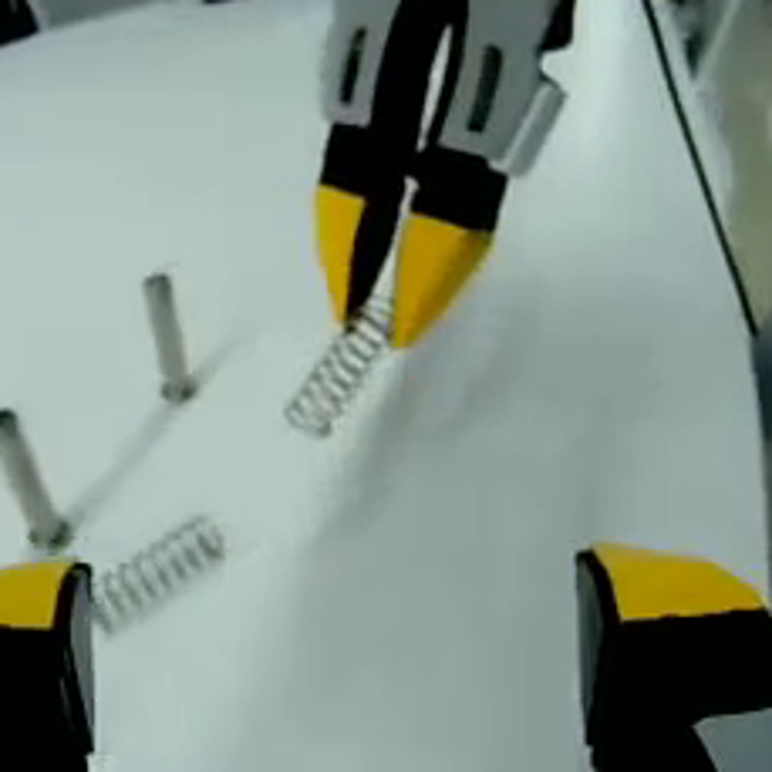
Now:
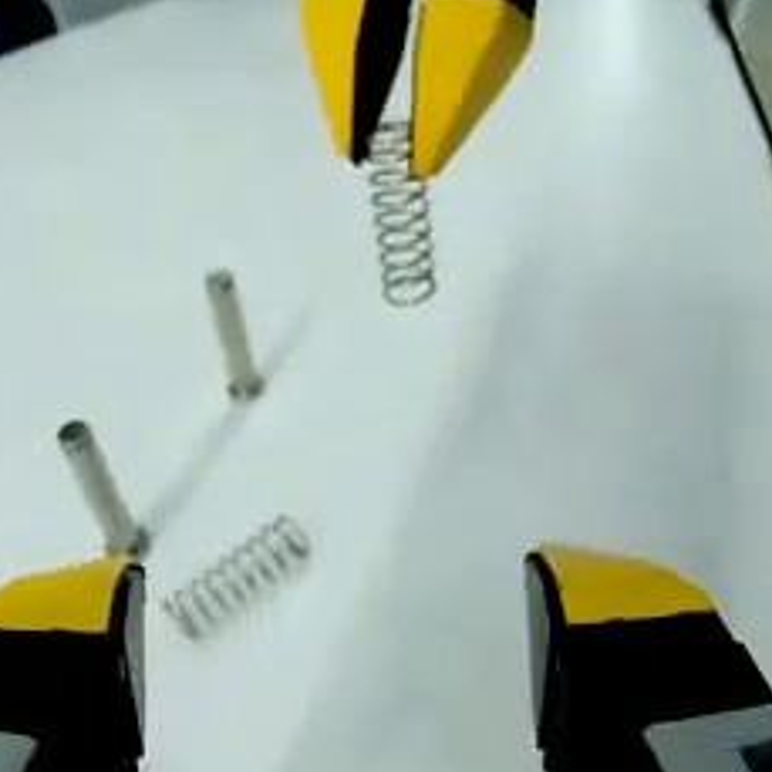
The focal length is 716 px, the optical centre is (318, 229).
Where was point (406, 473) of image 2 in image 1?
[324, 483]
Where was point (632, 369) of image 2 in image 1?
[558, 396]
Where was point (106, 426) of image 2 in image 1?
[34, 415]
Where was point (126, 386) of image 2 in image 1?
[59, 377]
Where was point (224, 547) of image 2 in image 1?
[142, 543]
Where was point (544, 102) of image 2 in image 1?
hidden
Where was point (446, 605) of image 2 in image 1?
[350, 611]
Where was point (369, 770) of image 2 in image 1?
[261, 764]
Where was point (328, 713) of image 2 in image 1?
[227, 706]
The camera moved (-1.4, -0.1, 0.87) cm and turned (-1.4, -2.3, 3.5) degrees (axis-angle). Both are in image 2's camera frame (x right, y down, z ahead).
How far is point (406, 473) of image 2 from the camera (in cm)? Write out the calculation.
Match in image 1: (324, 483)
Lens distortion: too large to triangulate
Estimated depth ≈ 25.0 cm
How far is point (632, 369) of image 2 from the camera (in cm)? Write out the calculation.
Match in image 1: (558, 396)
Lens distortion: too large to triangulate
Estimated depth ≈ 28.0 cm
